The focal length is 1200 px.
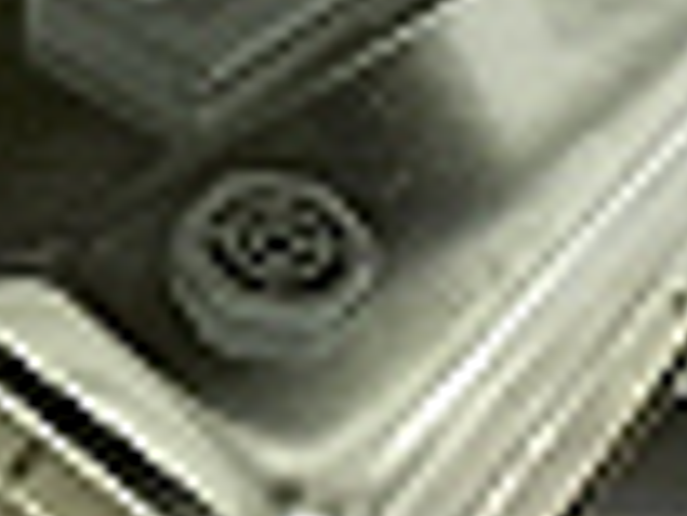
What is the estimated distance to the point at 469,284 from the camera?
1.114 feet

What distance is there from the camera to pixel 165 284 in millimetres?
305

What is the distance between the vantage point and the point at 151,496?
0.28 metres

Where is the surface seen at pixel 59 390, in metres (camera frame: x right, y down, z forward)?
(-0.068, 0.032, 0.282)

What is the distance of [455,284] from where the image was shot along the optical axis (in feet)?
1.11

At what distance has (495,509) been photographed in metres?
0.31

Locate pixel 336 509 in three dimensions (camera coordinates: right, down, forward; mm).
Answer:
(-2, 58, 284)

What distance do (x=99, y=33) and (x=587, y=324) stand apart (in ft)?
0.61

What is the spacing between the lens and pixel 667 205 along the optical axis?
411 millimetres

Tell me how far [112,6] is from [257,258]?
0.14 metres

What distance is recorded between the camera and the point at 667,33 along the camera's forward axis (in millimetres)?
453

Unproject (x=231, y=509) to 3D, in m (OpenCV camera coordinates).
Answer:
(-0.026, 0.057, 0.273)

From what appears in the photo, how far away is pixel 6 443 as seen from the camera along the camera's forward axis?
0.29 m

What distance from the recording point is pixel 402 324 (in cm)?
32.4
